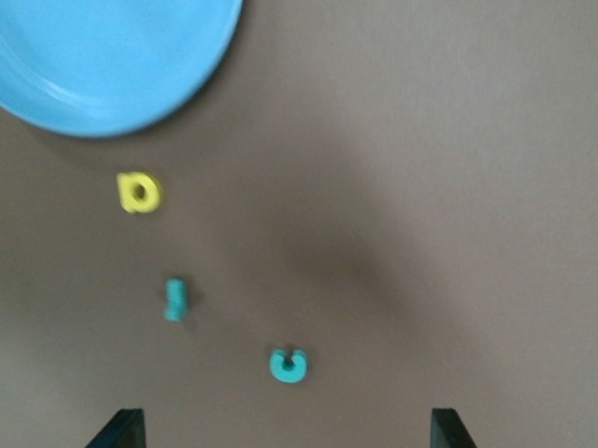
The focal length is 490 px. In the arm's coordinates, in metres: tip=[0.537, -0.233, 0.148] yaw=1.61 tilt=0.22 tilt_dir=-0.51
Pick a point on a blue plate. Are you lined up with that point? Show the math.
Blue plate: at (89, 31)
Spot straight below the gripper: (332, 264)
Error right in the picture: about -0.147 m
Error up in the picture: about 0.148 m
Picture right, in the arm's axes = (cos(yaw), sin(yaw)) = (cos(1.61), sin(1.61)) = (-0.039, 0.999)
Picture up, in the arm's axes = (-sin(yaw), cos(yaw)) = (-0.999, -0.039)
Move = error right * picture right + error up * picture up = -0.147 * (-0.039, 0.999) + 0.148 * (-0.999, -0.039) = (-0.142, -0.153) m
New position = tip + move = (0.537, -0.233) + (-0.142, -0.153) = (0.395, -0.386) m
Distance to move = sqrt((-0.142)^2 + (-0.153)^2) = 0.209 m
Lined up (within 0.02 m)? 0.209 >= 0.02, so no
